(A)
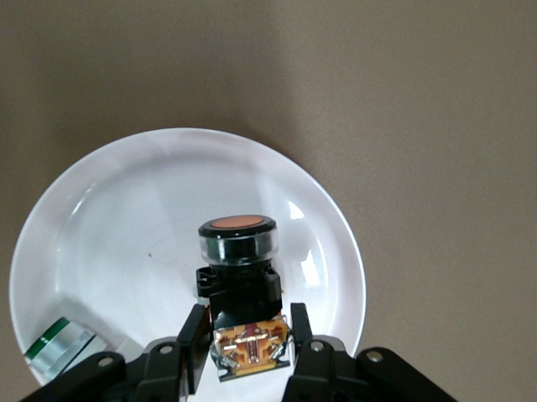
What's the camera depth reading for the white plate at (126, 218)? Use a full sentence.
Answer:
Along the camera's viewing axis, the white plate at (126, 218) is 6.7 in out.
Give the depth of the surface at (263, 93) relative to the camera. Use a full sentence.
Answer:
The estimated depth of the surface at (263, 93) from the camera is 6.7 in.
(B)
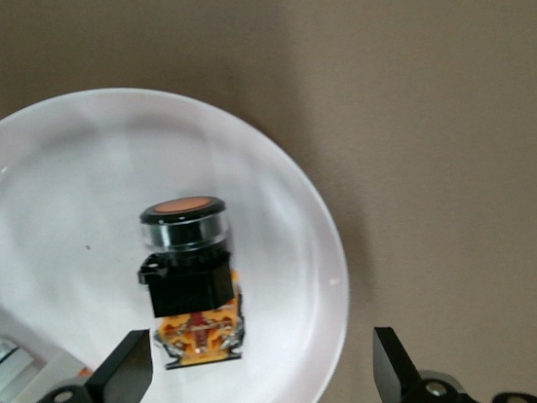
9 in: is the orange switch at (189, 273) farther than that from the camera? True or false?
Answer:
False
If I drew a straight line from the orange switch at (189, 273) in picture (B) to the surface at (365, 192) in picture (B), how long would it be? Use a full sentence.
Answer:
In the real scene, the orange switch at (189, 273) in picture (B) and the surface at (365, 192) in picture (B) are separated by 3.5 in, point to point.
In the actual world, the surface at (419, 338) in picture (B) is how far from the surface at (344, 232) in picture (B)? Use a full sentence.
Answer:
The surface at (344, 232) in picture (B) lies at a distance from the surface at (419, 338) in picture (B) of about 2.8 in.
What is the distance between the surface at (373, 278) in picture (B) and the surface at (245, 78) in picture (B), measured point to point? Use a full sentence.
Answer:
In the real scene, the surface at (373, 278) in picture (B) and the surface at (245, 78) in picture (B) are separated by 4.4 in, point to point.
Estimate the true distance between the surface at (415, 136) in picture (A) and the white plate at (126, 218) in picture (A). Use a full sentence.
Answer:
Taking depth into account, the surface at (415, 136) in picture (A) and the white plate at (126, 218) in picture (A) are 6.4 in apart.
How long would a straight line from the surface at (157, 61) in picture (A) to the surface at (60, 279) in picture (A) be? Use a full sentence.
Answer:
The direct distance between the surface at (157, 61) in picture (A) and the surface at (60, 279) in picture (A) works out to 5.0 in.
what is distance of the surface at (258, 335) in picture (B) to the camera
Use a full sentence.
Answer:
The depth at the surface at (258, 335) in picture (B) is 7.1 in.
